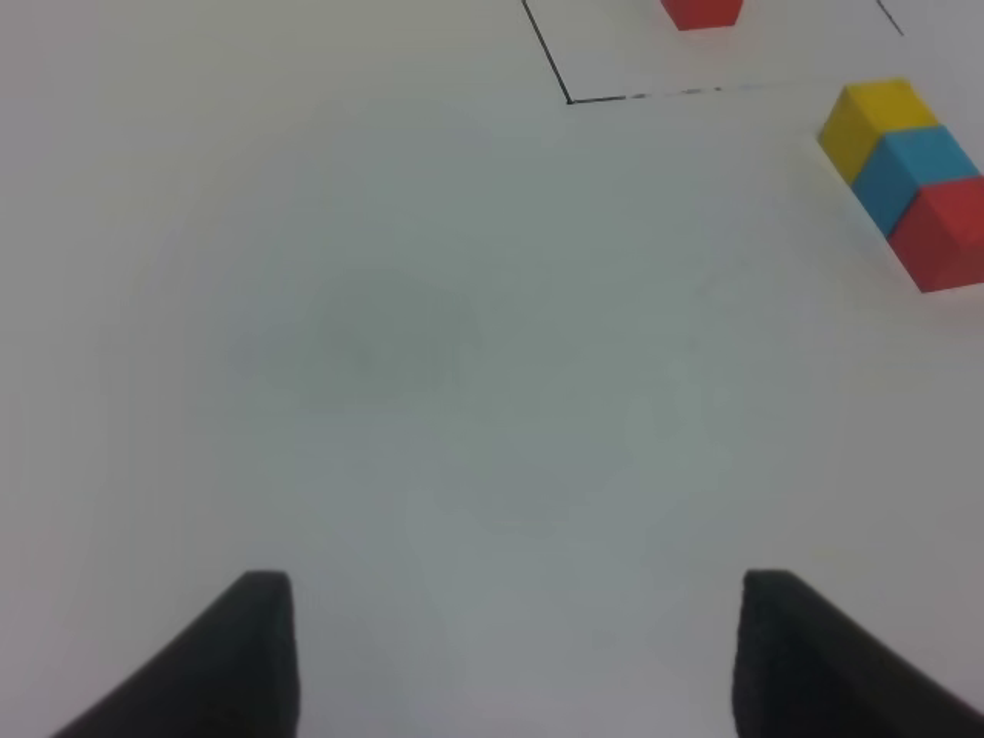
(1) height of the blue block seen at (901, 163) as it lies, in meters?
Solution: 0.037 m
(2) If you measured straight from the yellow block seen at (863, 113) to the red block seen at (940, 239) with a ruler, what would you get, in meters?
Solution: 0.081 m
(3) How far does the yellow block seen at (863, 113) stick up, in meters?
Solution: 0.037 m
